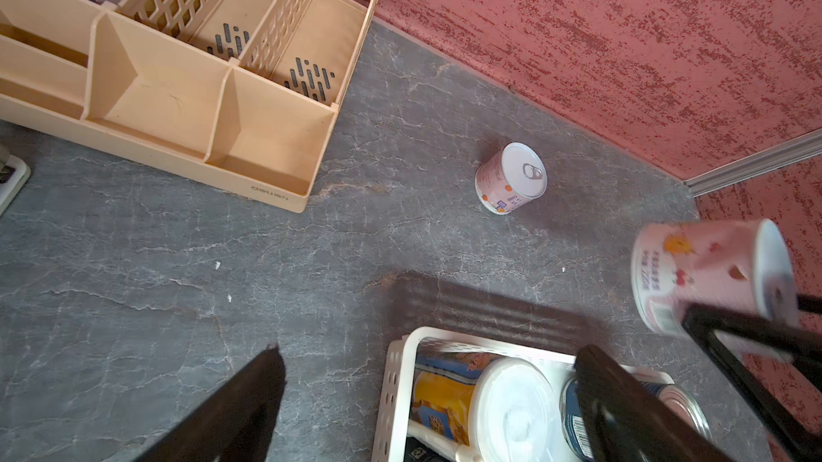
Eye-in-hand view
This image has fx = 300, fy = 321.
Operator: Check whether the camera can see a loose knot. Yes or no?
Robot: no
Operator: Point to a pink can, then give the depth in mm.
Robot: [711, 272], 172mm
